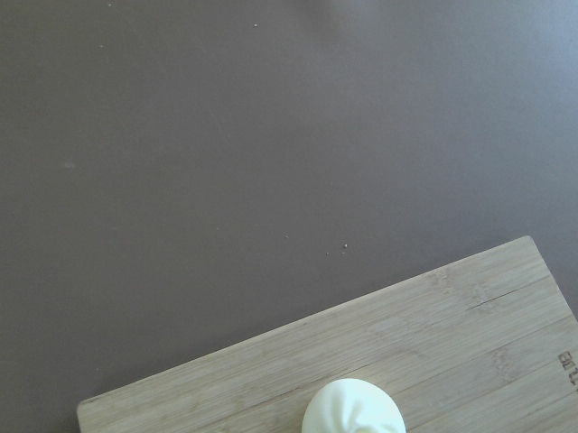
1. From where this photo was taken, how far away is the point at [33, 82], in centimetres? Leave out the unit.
32.3
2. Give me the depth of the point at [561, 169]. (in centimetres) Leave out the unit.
36.9
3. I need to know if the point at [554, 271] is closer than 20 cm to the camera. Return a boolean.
False
